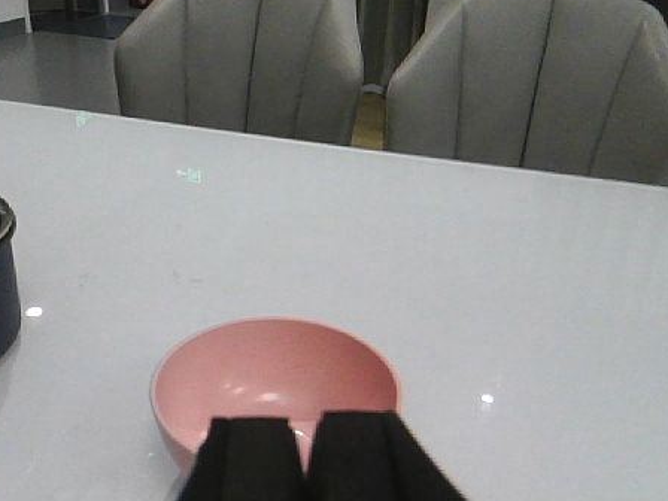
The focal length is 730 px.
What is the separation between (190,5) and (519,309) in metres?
0.954

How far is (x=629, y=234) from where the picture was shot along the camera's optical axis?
72.9cm

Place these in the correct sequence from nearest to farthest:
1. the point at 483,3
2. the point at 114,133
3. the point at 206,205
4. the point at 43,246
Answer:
the point at 43,246
the point at 206,205
the point at 114,133
the point at 483,3

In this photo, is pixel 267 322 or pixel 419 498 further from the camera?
pixel 267 322

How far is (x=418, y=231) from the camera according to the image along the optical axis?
0.715 meters

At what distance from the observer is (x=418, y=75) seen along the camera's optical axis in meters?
1.180

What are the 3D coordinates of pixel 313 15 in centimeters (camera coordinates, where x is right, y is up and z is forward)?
(-3.5, 40.4, 127.2)

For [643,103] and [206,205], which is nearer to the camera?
[206,205]

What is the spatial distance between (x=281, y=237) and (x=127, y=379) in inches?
9.77

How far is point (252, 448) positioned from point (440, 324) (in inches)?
18.62

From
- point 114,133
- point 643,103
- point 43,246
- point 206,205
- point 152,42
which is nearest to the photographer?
point 43,246

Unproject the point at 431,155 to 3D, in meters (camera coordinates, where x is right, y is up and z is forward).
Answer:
(0.161, 0.156, 1.224)

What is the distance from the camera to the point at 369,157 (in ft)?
2.958

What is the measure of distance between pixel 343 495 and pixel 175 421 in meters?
0.326

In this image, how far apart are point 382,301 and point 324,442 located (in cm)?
48.5

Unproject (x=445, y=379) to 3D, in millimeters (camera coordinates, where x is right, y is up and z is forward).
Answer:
(76, -88, 500)

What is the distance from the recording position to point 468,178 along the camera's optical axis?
2.782 ft

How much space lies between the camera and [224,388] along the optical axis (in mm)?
439

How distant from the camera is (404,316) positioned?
57.0 cm

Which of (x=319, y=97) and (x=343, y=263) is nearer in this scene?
(x=343, y=263)

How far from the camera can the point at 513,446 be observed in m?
0.443

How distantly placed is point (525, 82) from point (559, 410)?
2.787 ft

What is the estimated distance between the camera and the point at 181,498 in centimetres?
8.9
